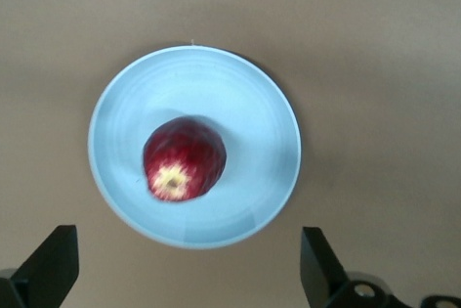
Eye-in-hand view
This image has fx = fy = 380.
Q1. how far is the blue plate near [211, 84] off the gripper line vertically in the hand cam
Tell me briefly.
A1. 6.5 cm up relative to the gripper axis.

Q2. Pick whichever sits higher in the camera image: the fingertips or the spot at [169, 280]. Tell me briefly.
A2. In the camera image, the fingertips appear higher than the spot at [169, 280].

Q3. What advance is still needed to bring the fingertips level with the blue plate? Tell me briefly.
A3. Around 20.1 cm forward.

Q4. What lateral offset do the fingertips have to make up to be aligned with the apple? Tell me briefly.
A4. Roughly 1.2 cm left.

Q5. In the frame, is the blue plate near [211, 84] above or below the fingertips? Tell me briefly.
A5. In the frame, the blue plate near [211, 84] is above the fingertips.

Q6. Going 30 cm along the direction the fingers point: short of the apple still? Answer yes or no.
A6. No.

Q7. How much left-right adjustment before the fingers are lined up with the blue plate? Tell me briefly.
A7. From here, 0.8 cm right.

